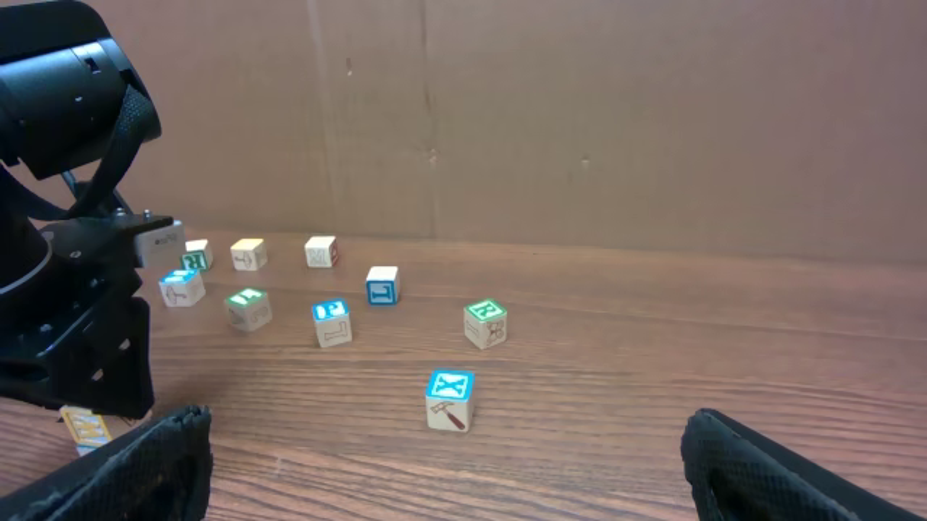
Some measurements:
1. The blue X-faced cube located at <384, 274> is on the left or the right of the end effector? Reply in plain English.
Relative to the end effector, the blue X-faced cube located at <384, 274> falls on the left.
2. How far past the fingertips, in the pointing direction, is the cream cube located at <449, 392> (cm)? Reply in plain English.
Projected onto the approach axis, the distance from the fingertips to the cream cube located at <449, 392> comes to 18.5 cm.
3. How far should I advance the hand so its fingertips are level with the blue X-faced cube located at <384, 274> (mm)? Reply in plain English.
Counting only the direction the gripper points, the blue X-faced cube located at <384, 274> is ahead of the jaw tips by 369 mm.
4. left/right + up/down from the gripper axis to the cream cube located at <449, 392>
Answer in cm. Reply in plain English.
The alignment correction needed for the cream cube located at <449, 392> in the end effector's frame is 0.8 cm to the left and 14.8 cm down.
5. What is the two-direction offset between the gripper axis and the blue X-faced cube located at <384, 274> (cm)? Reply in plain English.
The in-plane displacement from the gripper axis to the blue X-faced cube located at <384, 274> amounts to 8.1 cm to the left and 14.8 cm down.
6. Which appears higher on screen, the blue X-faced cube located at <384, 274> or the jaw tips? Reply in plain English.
The blue X-faced cube located at <384, 274> is higher in the photo.
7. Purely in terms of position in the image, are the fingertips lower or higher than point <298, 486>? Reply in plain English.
The fingertips are higher in the image.
